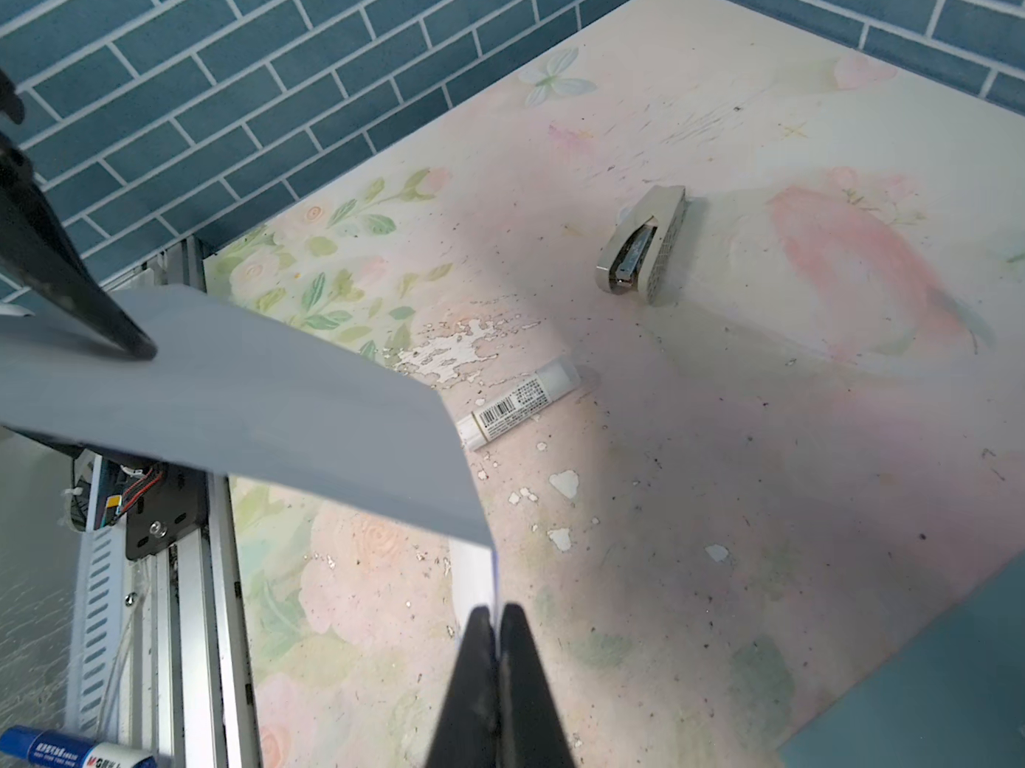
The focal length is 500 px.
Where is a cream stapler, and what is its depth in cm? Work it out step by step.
Location: (633, 259)
Opposite edges: (621, 292), (658, 186)
Size in the image = √((658 - 621)² + (292 - 186)²) = 112 px
Physical size ≈ 9.6 cm
Depth = focal length × physical size / size in the image = 500 × 9.6 / 112 = 42.9 cm
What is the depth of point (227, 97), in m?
0.59
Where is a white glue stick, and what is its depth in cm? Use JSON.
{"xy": [549, 385], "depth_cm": 36.9}
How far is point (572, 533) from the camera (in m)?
0.33
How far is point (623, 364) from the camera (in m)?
0.39
